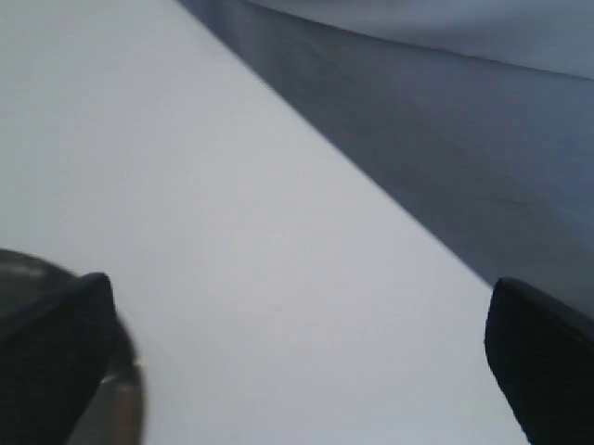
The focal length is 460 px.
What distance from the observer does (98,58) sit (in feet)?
1.699

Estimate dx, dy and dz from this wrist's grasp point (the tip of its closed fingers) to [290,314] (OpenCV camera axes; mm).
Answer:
(-6, 62, 276)

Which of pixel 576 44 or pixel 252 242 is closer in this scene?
pixel 252 242

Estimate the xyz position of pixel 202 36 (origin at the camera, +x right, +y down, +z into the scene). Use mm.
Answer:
(-125, -225, 614)

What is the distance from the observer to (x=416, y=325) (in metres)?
0.436

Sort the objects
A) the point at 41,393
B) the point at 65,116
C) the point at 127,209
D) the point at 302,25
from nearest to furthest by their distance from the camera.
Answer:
1. the point at 41,393
2. the point at 127,209
3. the point at 65,116
4. the point at 302,25

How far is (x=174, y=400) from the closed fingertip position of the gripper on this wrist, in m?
0.243

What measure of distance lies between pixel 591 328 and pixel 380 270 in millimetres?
375

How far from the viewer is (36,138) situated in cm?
42.0

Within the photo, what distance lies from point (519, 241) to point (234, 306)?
72.7cm

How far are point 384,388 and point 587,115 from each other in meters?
0.624

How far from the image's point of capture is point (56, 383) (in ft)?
0.313

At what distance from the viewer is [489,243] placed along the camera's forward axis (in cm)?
95.4

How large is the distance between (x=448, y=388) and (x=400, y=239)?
15.6 centimetres

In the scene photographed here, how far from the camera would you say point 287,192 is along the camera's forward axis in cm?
48.4

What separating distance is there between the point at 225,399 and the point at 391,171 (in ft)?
2.500

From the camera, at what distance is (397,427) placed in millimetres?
369

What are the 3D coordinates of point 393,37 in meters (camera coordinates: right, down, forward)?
(0.191, -0.328, 0.901)

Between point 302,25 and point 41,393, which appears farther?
point 302,25

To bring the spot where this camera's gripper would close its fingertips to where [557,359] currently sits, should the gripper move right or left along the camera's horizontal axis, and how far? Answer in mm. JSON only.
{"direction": "right", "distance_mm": 51}

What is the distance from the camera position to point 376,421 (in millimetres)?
366

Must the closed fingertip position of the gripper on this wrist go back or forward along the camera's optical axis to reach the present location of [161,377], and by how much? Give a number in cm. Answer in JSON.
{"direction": "forward", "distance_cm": 20.8}

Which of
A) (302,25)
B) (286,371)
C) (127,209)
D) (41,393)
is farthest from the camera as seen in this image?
(302,25)

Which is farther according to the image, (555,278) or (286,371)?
(555,278)

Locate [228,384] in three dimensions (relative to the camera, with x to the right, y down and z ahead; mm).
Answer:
(-50, 134, 342)

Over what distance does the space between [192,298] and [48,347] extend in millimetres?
288

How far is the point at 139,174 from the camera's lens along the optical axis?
0.433 metres
